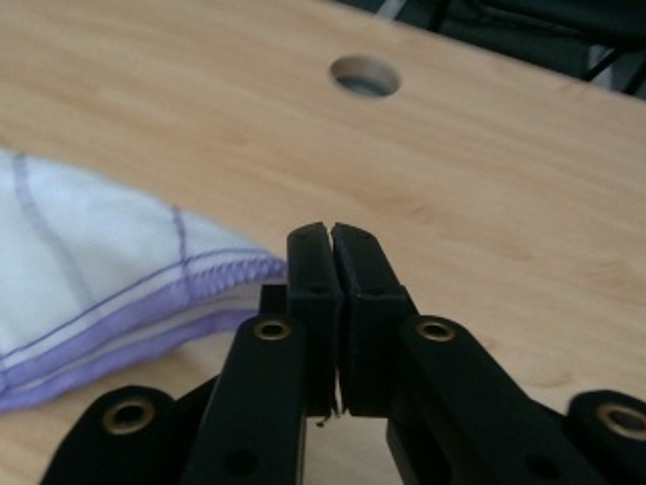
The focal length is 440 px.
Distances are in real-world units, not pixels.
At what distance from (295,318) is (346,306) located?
11mm

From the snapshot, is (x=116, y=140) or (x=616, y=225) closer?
(x=116, y=140)

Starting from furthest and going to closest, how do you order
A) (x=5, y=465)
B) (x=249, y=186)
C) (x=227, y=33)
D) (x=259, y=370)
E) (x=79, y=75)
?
(x=227, y=33) > (x=79, y=75) > (x=249, y=186) > (x=5, y=465) > (x=259, y=370)

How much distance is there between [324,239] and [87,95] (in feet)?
0.717

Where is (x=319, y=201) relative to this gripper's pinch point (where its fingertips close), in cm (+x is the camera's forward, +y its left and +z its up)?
(11.8, 0.1, 2.8)

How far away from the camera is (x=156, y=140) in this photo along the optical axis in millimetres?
236

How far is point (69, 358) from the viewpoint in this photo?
151 mm

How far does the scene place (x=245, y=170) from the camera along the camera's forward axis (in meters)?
0.234

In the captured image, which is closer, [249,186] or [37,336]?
[37,336]

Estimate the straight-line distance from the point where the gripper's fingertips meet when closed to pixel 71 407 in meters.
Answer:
0.110

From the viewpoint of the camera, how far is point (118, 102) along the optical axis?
0.816 ft

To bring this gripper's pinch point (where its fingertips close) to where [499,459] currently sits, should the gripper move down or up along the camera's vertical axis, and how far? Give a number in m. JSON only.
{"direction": "down", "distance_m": 0.017}

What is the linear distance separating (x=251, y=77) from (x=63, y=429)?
226 mm

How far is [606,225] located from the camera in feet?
0.843

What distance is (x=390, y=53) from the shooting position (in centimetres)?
32.9

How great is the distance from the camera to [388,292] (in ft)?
0.262

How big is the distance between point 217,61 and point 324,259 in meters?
0.243

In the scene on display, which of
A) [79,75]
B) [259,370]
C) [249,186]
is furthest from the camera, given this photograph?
[79,75]

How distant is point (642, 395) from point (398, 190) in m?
0.140

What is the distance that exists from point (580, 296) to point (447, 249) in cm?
6.7

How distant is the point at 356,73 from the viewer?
1.056ft

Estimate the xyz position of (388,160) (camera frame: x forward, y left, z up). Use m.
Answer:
(0.258, -0.037, 0.047)

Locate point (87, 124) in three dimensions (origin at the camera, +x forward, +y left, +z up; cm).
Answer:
(23.4, 13.1, 6.6)

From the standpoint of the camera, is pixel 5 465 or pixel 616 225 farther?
pixel 616 225

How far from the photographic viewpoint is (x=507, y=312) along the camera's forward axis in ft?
0.691

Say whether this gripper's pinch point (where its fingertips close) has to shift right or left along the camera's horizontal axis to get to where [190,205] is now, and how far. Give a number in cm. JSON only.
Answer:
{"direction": "left", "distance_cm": 6.5}

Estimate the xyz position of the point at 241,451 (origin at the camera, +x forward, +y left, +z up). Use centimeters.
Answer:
(4.9, 0.9, -2.4)
